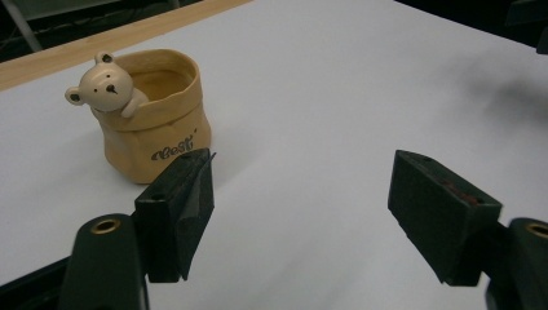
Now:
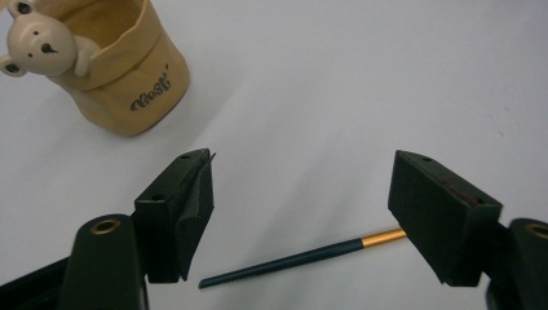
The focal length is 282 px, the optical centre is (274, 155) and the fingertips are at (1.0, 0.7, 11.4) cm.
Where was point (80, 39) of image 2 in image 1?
[136, 90]
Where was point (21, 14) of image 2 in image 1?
[102, 62]
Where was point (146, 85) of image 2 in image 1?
[173, 141]
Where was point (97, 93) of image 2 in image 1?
[130, 136]
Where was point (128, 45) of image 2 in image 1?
[171, 104]
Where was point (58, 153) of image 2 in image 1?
[66, 185]
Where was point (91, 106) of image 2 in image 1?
[117, 147]
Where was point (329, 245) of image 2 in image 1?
out of view
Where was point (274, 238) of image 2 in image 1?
out of view
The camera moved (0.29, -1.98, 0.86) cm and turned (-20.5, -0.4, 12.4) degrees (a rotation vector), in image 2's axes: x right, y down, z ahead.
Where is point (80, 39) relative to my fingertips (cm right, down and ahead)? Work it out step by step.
Same point in image 1: (136, 90)
Lens distortion: small
With the camera's turn undone = (136, 90) rotated by (20.5, 0.4, -12.4) degrees = (95, 9)
Disparity in y = 9 - 39 = -30 px
Pixels from centre = 9 - 155 = -146 px
Depth = (focal length * move down - pixels from centre * move ahead) / disparity = (282 * (-1.98) - (-146) * 0.86) / (-30) = (-558.36 - (-125.56)) / (-30) = -432.8 / (-30) = 14.4 cm
Right of the camera = (x - centre x) * depth / focal length = (80 - 274) * 14.4 / 282 = -9.9 cm
Down from the camera = (y - centre y) * depth / focal length = (39 - 155) * 14.4 / 282 = -5.9 cm
Offset = (right, down, depth) - fingertips = (-9.9, -5.9, 14.4) - (1.0, 0.7, 11.4) = (-10.9, -6.6, 3.0) cm
Would the fingertips close on that exact spot? no
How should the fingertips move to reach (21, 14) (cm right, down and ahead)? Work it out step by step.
Same point in image 1: (102, 62)
Lens distortion: small
With the camera's turn undone = (102, 62) rotated by (20.5, 0.4, -12.4) degrees = (43, -18)
Disparity in y = -18 - 14 = -32 px
Pixels from centre = -18 - 155 = -173 px
Depth = (focal length * move down - pixels from centre * move ahead) / disparity = (282 * (-1.98) - (-173) * 0.86) / (-32) = (-558.36 - (-148.78)) / (-32) = -409.58 / (-32) = 12.8 cm
Right of the camera = (x - centre x) * depth / focal length = (21 - 274) * 12.8 / 282 = -11.5 cm
Down from the camera = (y - centre y) * depth / focal length = (14 - 155) * 12.8 / 282 = -6.4 cm
Offset = (right, down, depth) - fingertips = (-11.5, -6.4, 12.8) - (1.0, 0.7, 11.4) = (-12.5, -7.1, 1.4) cm
Would the fingertips close on that exact spot? no
